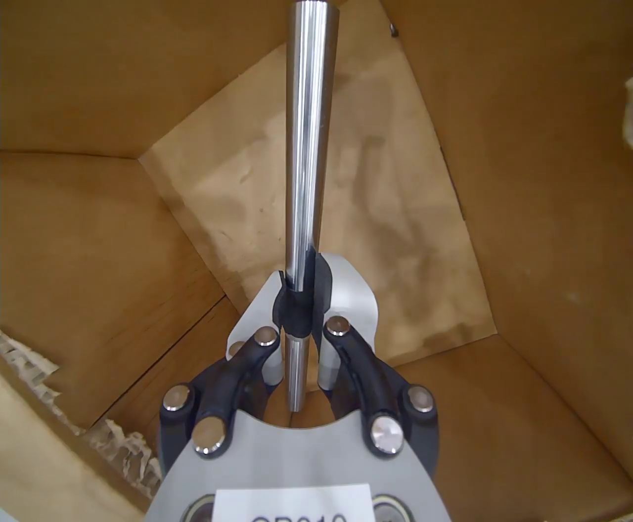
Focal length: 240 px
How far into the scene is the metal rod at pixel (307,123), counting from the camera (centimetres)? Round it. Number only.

8

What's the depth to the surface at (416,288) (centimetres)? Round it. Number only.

22

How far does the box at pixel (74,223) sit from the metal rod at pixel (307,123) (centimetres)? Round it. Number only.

15

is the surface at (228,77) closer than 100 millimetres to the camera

No

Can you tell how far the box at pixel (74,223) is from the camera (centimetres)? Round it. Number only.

14

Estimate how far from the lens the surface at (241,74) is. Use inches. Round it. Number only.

7

